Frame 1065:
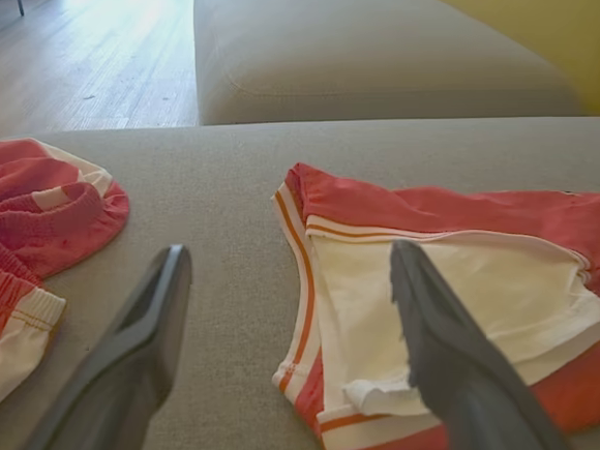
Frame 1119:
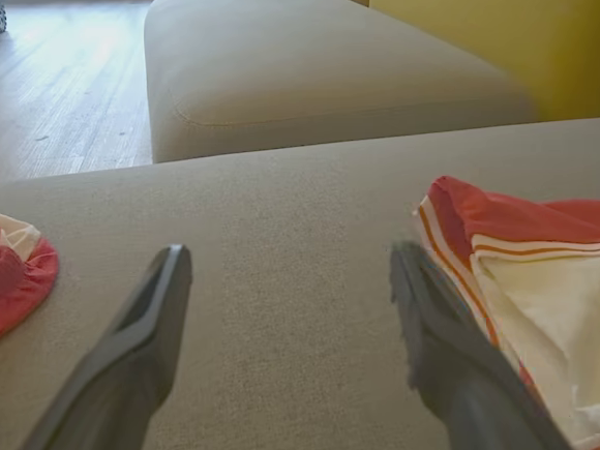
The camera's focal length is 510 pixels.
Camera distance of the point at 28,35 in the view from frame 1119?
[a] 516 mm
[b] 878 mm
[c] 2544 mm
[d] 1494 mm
[c]
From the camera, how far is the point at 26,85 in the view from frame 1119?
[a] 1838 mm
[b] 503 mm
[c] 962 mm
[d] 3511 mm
[a]
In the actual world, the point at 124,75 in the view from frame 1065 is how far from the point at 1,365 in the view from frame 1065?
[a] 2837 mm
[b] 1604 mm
[b]
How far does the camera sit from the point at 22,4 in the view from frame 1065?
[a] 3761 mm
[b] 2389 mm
[b]
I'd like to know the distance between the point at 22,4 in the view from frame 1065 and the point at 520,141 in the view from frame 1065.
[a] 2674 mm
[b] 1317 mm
[a]
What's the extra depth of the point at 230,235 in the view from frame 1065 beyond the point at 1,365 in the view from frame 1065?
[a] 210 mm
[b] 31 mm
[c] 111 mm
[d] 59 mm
[c]
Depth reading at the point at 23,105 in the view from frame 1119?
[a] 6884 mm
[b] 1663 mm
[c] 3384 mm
[b]
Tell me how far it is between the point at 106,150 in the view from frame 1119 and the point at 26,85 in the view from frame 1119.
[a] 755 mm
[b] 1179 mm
[a]
